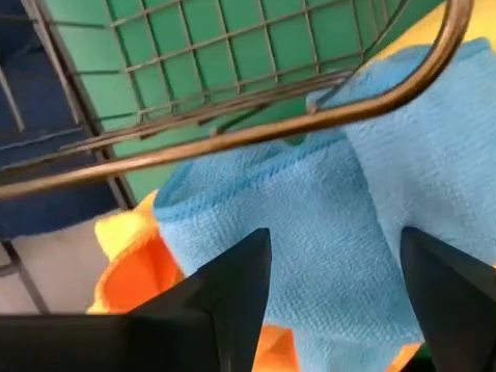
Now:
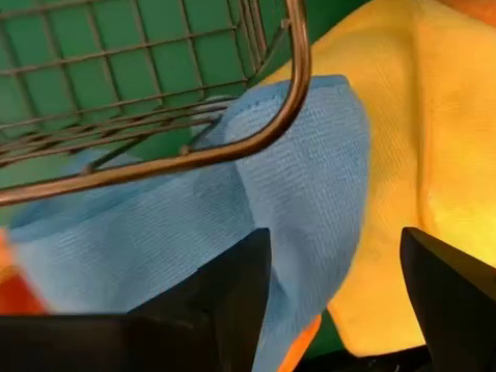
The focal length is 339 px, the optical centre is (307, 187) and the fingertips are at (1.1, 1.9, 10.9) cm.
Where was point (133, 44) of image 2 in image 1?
[253, 23]
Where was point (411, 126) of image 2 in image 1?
out of view
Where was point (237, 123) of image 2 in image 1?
[370, 79]
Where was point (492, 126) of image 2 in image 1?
out of view
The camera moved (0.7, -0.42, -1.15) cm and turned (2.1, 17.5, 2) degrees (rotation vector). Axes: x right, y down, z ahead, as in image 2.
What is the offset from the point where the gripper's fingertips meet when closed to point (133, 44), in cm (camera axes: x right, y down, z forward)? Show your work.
In image 1: (253, 23)
Lens distortion: small
With the camera's turn undone = (253, 23) rotated by (-2.1, -17.5, -2) degrees = (133, 26)
Shift in y = 26 - 44 = -18 px
Pixels from centre = 26 - 187 = -161 px
Depth = (focal length × move down - pixels from centre × move ahead) / shift = (339 × (-0.42) - (-161) × (-1.15)) / (-18) = (-142.38 - 185.15) / (-18) = -327.53 / (-18) = 18.2 cm
Right of the camera ≈ -9.5 cm
Down from the camera ≈ -7.8 cm
Offset = (right, down, depth) - fingertips = (-9.5, -7.8, 18.2) - (1.1, 1.9, 10.9) = (-10.6, -9.7, 7.3) cm
Would the fingertips close on that exact spot? no
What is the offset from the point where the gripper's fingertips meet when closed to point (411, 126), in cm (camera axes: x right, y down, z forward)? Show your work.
In image 1: out of view, so can't triangulate
Depth ≈ 16.0 cm
Right of the camera = (x - centre x) × depth / focal length = (411 - 307) × 16.0 / 339 = 4.9 cm
Down from the camera = (y - centre y) × depth / focal length = (126 - 187) × 16.0 / 339 = -2.9 cm
Offset = (right, down, depth) - fingertips = (4.9, -2.9, 16.0) - (1.1, 1.9, 10.9) = (3.8, -4.8, 5.1) cm
Would the fingertips close on that exact spot? no
